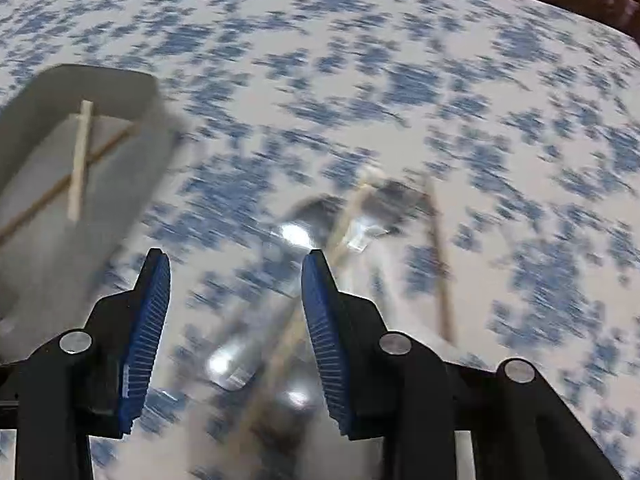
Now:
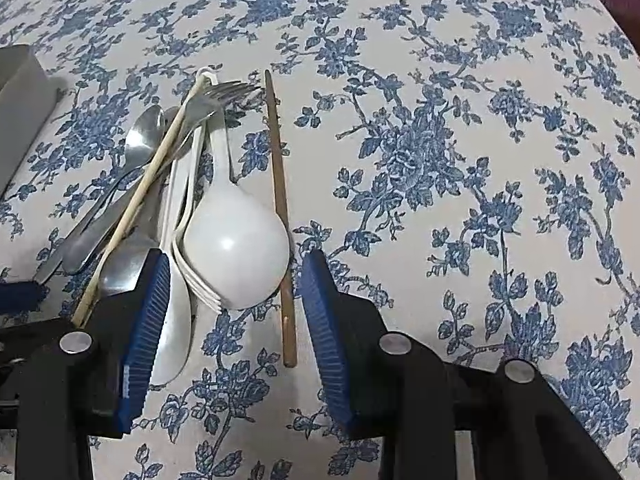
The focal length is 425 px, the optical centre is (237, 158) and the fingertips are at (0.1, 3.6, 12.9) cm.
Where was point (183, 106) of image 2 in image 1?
[347, 201]
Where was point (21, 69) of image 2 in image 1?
[152, 107]
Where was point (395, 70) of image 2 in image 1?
[536, 196]
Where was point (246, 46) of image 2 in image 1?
[395, 132]
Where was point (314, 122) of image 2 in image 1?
[470, 244]
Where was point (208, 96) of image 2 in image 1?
[384, 201]
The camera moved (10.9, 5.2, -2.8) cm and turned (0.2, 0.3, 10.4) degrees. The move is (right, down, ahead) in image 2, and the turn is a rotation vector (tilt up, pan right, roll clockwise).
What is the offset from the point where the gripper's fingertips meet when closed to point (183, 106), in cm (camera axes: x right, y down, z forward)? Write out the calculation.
Same point in image 1: (347, 201)
Lens distortion: small
With the camera's turn undone = (347, 201) rotated by (-0.2, -0.3, -10.4) degrees = (351, 182)
Disparity in x = 351 - 183 = 168 px
Pixels from centre = 351 - 237 = 114 px
Depth = (focal length * move right - pixels from centre * move ahead) / disparity = (425 * 10.9 - 114 * (-2.8)) / 168 = (4632.5 - (-319.2)) / 168 = 4951.7 / 168 = 29.5 cm
Right of the camera = (x - centre x) * depth / focal length = (183 - 237) * 29.5 / 425 = -3.7 cm
Down from the camera = (y - centre y) * depth / focal length = (106 - 158) * 29.5 / 425 = -3.6 cm
From the fingertips = (right, down, depth) - fingertips = (-3.7, -3.6, 29.5) - (0.1, 3.6, 12.9) = (-3.8, -7.2, 16.6) cm
Would closing now pinch that exact spot? no
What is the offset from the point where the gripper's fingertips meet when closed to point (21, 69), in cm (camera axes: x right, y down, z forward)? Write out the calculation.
Same point in image 1: (152, 107)
Lens distortion: too large to triangulate
Depth: about 30.1 cm
Right of the camera: about -17.1 cm
Down from the camera: about -7.1 cm
From the fingertips = (right, down, depth) - fingertips = (-17.1, -7.1, 30.1) - (0.1, 3.6, 12.9) = (-17.2, -10.7, 17.2) cm
Would closing now pinch that exact spot? no
